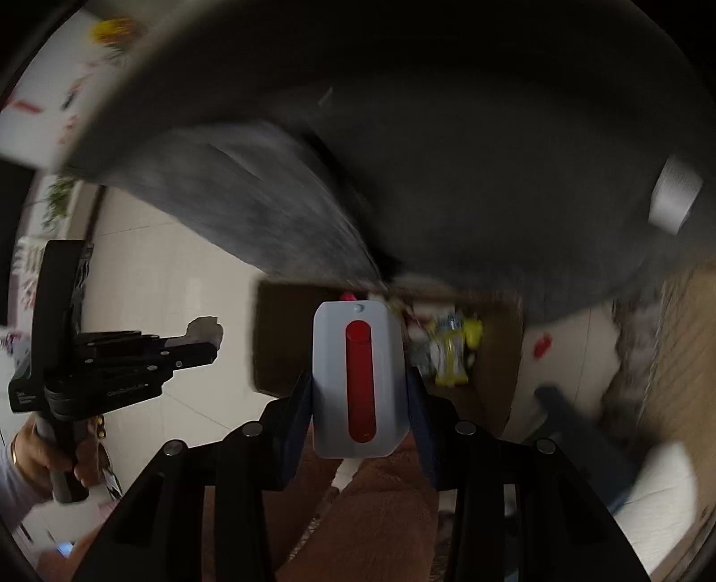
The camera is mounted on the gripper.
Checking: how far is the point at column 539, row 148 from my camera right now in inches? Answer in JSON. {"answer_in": 4.5}
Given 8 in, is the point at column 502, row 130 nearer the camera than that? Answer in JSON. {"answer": true}
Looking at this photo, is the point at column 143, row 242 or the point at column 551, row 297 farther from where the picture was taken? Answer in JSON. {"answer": "point at column 143, row 242"}
